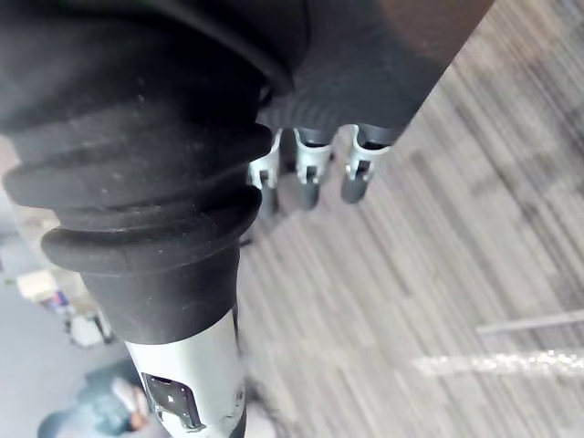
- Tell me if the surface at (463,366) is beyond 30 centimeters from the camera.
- Yes
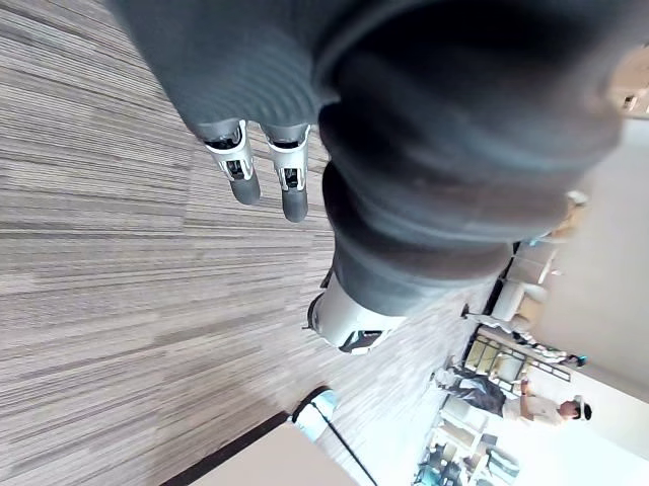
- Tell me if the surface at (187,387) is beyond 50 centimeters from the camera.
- Yes
